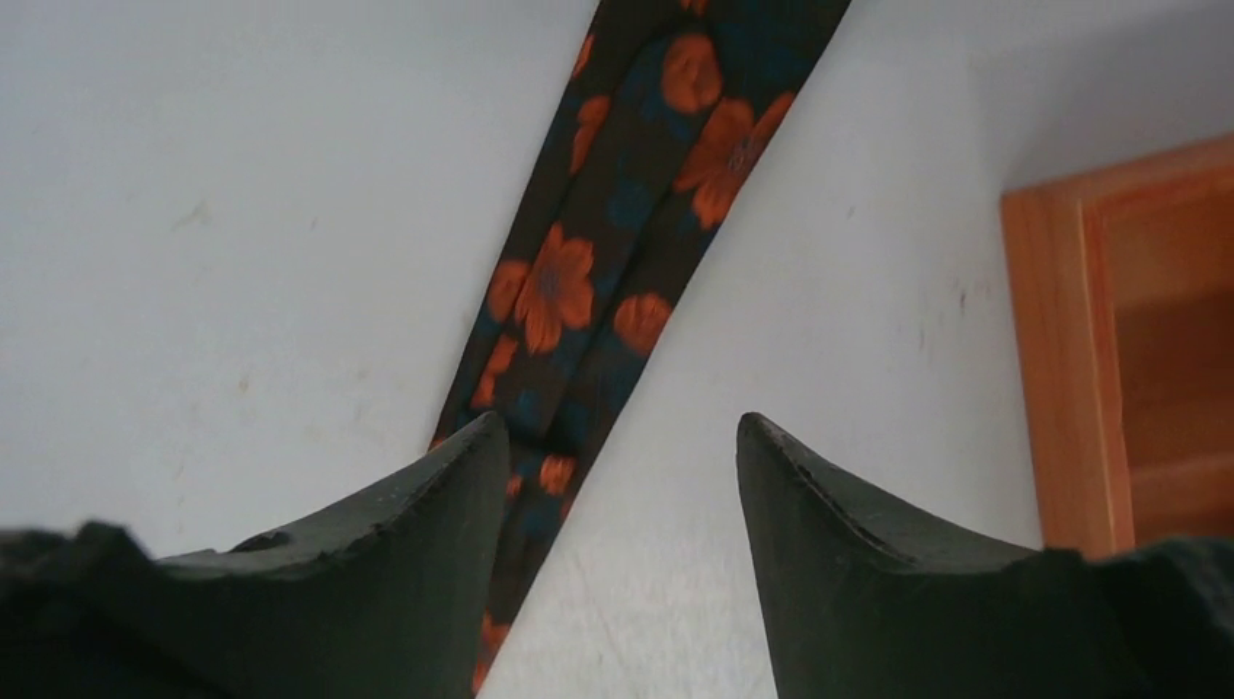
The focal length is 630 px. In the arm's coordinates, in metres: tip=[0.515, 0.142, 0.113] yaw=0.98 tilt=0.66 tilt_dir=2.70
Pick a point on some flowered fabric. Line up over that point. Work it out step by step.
Flowered fabric: at (691, 66)
Where the gripper would land: (651, 341)
Offset right in the image ~ 0.016 m
Offset up in the image ~ 0.097 m
Image right, in the arm's axes = (cos(yaw), sin(yaw)) = (cos(0.98), sin(0.98)) = (0.557, 0.830)
Image up, in the arm's axes = (-sin(yaw), cos(yaw)) = (-0.830, 0.557)
Move = offset right * image right + offset up * image up = 0.016 * (0.557, 0.830) + 0.097 * (-0.830, 0.557) = (-0.072, 0.067) m
Target = tip + move = (0.515, 0.142) + (-0.072, 0.067) = (0.443, 0.209) m
Length of the move = sqrt((-0.072)**2 + 0.067**2) = 0.098 m
Already lined up (within 0.02 m)? 0.098 >= 0.02, so no
